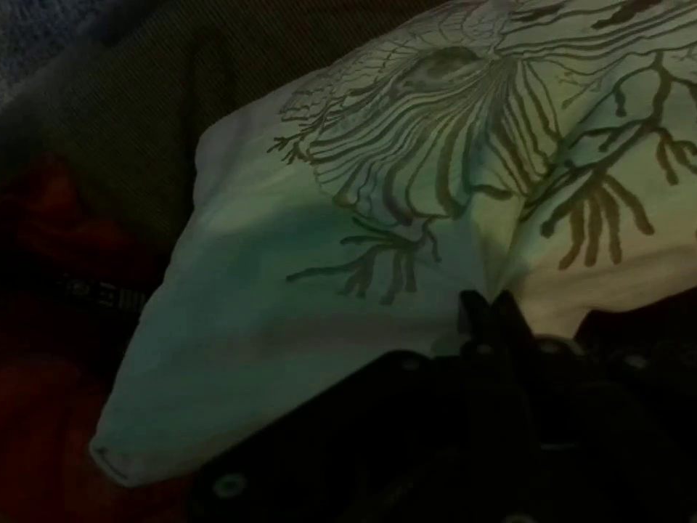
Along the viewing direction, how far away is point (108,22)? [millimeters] Estimated at 623 millimeters.
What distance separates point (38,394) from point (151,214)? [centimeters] About 26.8 centimeters apart.
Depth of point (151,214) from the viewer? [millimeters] Its depth is about 699 millimeters.
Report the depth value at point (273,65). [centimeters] Point (273,65) sits about 60.3 centimeters away.
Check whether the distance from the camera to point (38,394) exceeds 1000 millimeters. No.
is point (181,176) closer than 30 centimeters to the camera No.
